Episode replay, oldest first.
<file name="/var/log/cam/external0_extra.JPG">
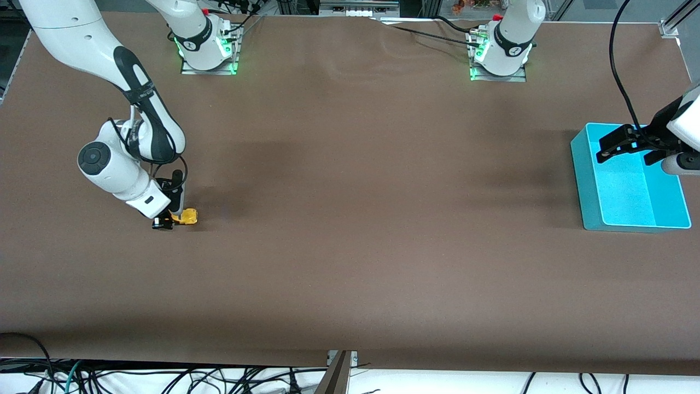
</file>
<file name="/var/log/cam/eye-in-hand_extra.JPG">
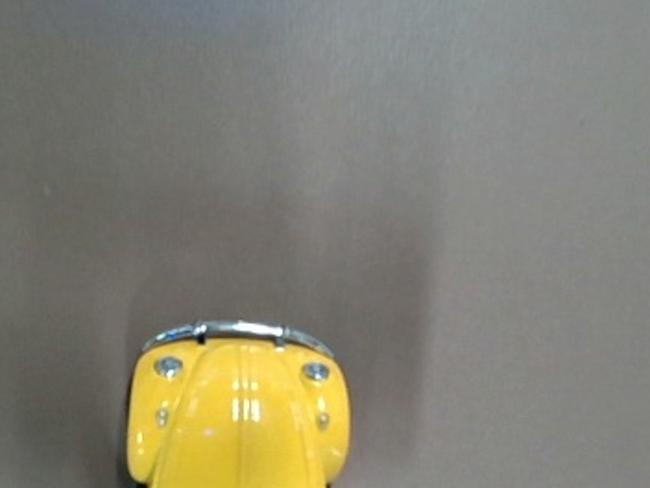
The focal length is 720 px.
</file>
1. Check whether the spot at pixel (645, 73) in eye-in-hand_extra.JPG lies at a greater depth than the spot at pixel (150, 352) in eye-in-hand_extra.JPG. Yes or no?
yes
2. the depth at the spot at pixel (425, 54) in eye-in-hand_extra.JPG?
I'd say 158mm.
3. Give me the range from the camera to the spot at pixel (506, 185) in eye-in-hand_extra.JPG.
I'd say 161mm.
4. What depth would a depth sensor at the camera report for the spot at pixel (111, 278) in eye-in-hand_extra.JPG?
It's about 147mm away.
